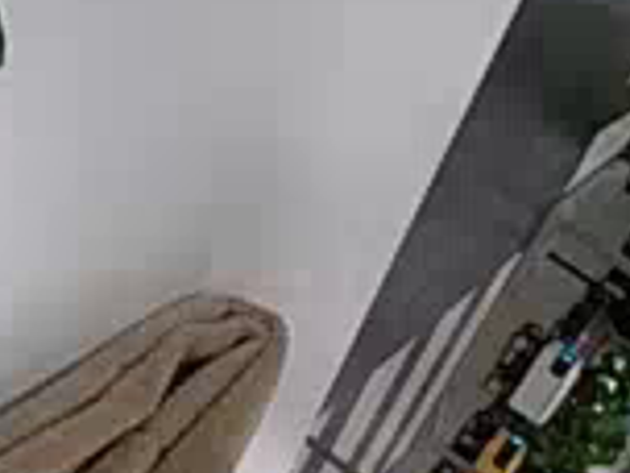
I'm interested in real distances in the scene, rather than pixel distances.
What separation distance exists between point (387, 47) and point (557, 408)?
7618 millimetres

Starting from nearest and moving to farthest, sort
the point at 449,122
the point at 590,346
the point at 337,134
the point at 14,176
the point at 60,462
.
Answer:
1. the point at 14,176
2. the point at 60,462
3. the point at 337,134
4. the point at 449,122
5. the point at 590,346

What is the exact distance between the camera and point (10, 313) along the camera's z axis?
11.30 inches

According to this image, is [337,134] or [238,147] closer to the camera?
[238,147]

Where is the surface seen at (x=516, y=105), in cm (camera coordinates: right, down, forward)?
(91.7, -58.8, 408.1)

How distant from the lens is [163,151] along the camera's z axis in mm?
308

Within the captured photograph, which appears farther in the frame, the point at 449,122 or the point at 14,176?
the point at 449,122

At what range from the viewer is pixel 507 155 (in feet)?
14.645

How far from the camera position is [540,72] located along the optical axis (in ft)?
13.545

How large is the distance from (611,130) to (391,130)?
622.0 cm

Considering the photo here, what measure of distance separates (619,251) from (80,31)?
7911 millimetres

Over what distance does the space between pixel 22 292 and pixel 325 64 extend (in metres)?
0.154

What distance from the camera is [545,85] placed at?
4.331 m

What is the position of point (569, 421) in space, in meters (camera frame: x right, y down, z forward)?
(2.234, 1.615, 7.652)

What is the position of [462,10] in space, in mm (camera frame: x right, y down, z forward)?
(75, -114, 459)

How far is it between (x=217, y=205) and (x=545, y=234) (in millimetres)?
6255

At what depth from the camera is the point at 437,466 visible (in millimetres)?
7639

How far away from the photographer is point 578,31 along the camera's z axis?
4.266m

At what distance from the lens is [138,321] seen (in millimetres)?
361

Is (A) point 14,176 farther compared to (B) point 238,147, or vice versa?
(B) point 238,147

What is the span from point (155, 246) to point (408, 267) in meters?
3.822

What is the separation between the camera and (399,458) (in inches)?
259.31

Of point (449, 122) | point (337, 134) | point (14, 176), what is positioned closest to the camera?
point (14, 176)
